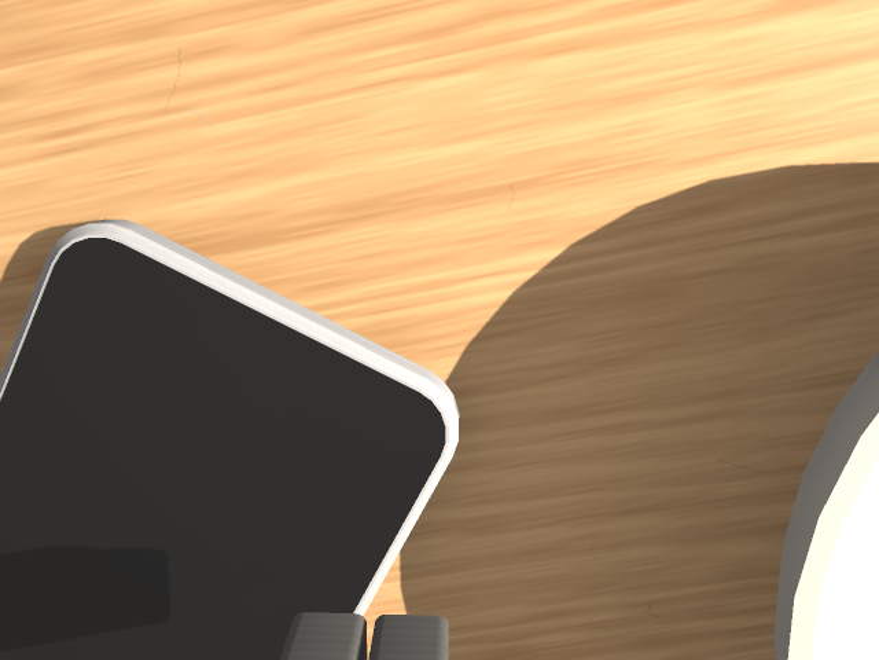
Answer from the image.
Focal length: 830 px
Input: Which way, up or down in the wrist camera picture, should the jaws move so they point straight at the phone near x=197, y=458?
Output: Should be up.
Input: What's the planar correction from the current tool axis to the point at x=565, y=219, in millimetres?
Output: 27 mm right and 51 mm up, then it's aligned.
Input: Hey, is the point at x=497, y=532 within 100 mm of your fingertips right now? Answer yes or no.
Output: Yes
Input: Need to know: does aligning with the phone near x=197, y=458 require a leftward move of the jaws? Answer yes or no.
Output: Yes
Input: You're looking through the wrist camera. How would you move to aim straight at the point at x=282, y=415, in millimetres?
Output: Move 17 mm left and 20 mm up to align with the point at x=282, y=415.
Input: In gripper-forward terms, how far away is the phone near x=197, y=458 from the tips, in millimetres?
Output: Looks like 33 mm.
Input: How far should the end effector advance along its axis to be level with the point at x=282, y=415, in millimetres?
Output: Approx. 33 mm.
